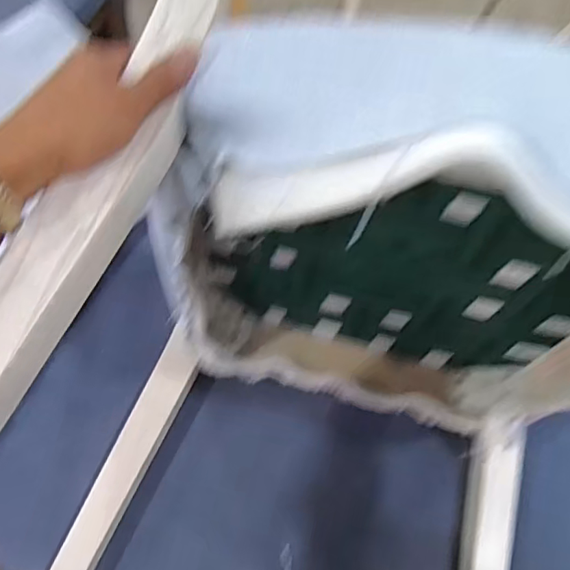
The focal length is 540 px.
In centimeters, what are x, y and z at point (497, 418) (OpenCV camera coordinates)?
(24.2, 15.9, 65.8)

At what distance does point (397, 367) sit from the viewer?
0.738 metres

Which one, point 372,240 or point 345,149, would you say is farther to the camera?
point 372,240

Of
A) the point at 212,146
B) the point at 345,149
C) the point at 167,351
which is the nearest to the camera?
the point at 345,149

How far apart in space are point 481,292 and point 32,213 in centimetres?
44.1

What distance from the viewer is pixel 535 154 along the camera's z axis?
0.318 metres

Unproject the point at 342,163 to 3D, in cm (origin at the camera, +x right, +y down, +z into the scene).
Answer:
(3.1, -6.9, 33.7)

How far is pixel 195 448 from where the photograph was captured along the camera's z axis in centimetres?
67.8

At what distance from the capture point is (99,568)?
591 millimetres

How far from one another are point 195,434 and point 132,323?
0.173m

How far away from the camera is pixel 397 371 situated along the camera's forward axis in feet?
2.420

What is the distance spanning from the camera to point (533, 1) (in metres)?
1.918

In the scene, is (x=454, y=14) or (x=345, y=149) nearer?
(x=345, y=149)

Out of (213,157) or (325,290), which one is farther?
(325,290)

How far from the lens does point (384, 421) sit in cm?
70.4

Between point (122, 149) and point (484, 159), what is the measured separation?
207 mm

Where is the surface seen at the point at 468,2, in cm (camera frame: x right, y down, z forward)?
(56.2, -87.7, 194.7)

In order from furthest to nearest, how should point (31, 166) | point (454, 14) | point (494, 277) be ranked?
point (454, 14)
point (494, 277)
point (31, 166)

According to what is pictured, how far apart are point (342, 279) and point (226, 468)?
27.9 centimetres

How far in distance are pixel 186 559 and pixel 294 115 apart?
0.528m

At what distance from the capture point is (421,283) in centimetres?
60.3

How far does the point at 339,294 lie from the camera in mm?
659

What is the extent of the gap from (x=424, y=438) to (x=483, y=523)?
0.385ft
